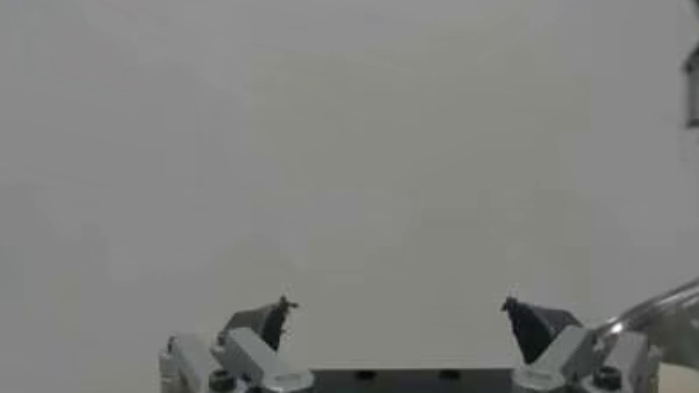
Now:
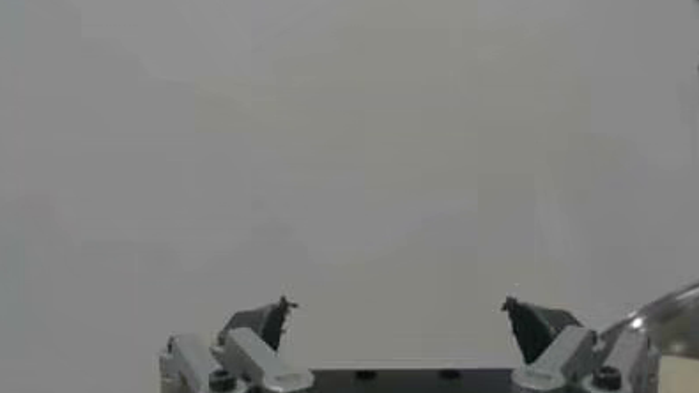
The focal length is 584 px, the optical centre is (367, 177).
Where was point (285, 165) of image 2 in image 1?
[271, 162]
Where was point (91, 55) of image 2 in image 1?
[77, 46]
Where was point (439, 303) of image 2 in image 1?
[422, 304]
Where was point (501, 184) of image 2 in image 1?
[487, 186]
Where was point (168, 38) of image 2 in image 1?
[156, 30]
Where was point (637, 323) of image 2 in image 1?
[618, 328]
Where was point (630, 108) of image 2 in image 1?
[617, 114]
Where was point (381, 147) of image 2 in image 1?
[368, 146]
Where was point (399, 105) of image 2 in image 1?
[387, 104]
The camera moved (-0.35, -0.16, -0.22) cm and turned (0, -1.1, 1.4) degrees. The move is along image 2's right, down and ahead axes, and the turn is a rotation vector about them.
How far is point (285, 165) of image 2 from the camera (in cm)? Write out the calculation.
In image 1: (271, 162)
Lens distortion: small
Corrected for the turn = (271, 162) rotated by (0, 1.1, -1.4) degrees = (282, 164)
Parallax in x = 282 - 285 = -3 px, too small to triangulate
Depth by eye ≈ 67.6 cm
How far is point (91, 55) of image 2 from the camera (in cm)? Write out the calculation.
In image 1: (77, 46)
Lens distortion: small
Corrected for the turn = (77, 46) rotated by (0, 1.1, -1.4) degrees = (88, 54)
Parallax in x = 88 - 91 = -3 px, too small to triangulate
Depth by eye ≈ 67.2 cm
